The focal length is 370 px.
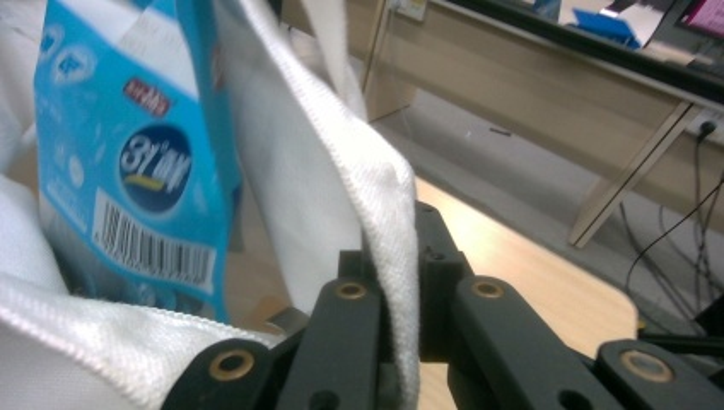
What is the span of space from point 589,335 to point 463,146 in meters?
1.835

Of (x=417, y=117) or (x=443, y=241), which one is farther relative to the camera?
(x=417, y=117)

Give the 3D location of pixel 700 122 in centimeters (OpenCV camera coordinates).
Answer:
(108.5, -26.4, 117.8)

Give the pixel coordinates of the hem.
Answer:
(342,171)

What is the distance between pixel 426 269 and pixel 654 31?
1.507 metres

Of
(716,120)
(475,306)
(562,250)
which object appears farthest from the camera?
(562,250)

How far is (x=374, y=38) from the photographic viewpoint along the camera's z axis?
1.702 m

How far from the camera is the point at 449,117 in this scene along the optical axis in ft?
7.775

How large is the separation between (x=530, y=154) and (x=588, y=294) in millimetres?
1985

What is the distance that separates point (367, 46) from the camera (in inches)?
68.71

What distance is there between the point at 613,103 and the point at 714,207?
0.473m

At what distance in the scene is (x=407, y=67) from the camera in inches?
67.30

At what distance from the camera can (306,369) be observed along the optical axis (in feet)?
0.172

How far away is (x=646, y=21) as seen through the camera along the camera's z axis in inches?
46.72

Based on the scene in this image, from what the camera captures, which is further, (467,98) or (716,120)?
(467,98)

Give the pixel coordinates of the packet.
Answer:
(137, 161)

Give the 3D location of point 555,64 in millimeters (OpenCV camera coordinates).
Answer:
(713, -516, 1352)

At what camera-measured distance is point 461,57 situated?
60.66 inches

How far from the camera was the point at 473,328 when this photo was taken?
0.063 m
